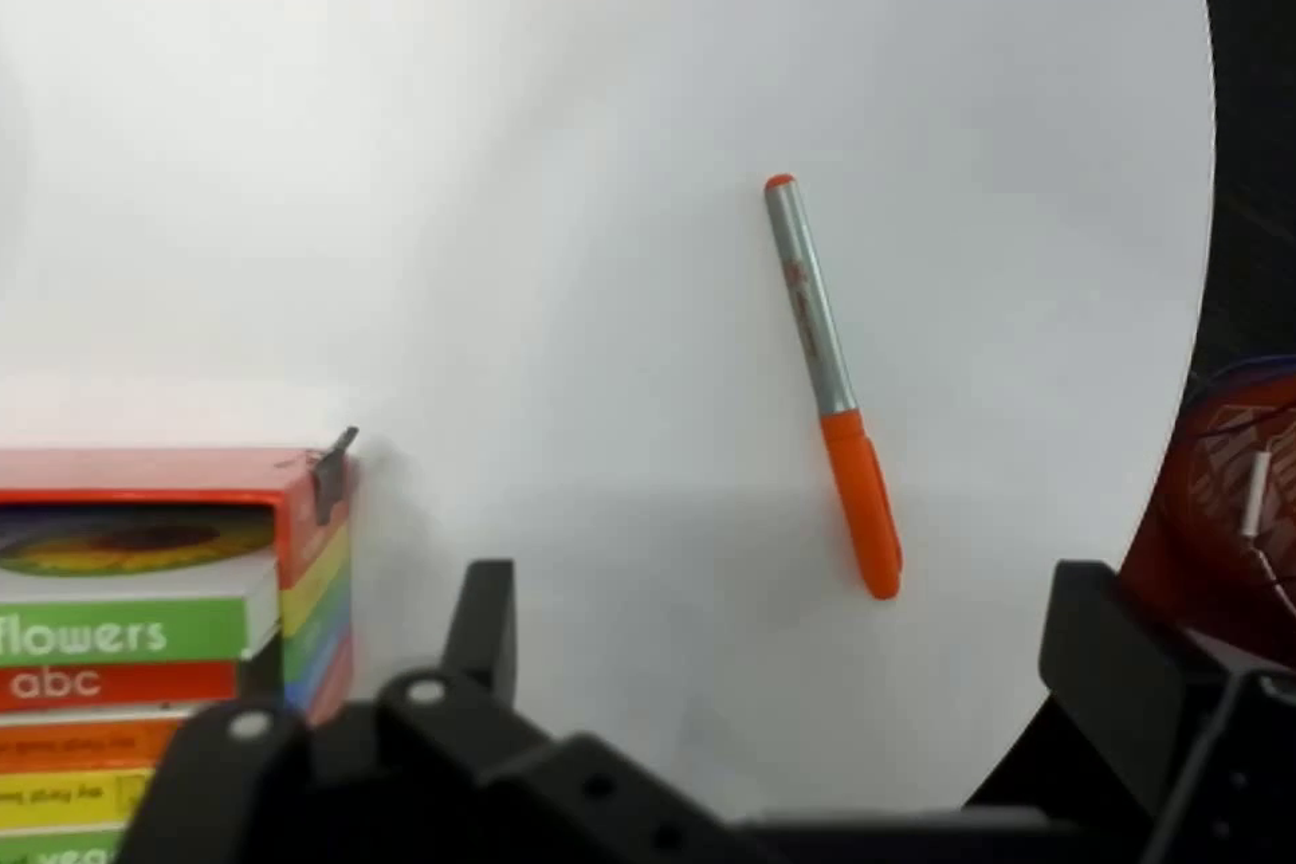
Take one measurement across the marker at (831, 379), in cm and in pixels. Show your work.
Actual size ≈ 14.1 cm
Edges: (776, 175), (890, 597)
Size in the image = √((890 - 776)² + (597 - 175)²) = 437 px
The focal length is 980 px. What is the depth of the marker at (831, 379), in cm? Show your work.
Distance from the camera = focal length · actual size / size in the image = 980 · 14.1 / 437 = 31.6 cm
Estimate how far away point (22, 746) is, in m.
0.216
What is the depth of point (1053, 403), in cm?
32.9
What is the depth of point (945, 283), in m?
0.320
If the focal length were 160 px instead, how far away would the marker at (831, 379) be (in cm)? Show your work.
Distance from the camera = focal length · actual size / size in the image = 160 · 14.1 / 437 = 5.2 cm
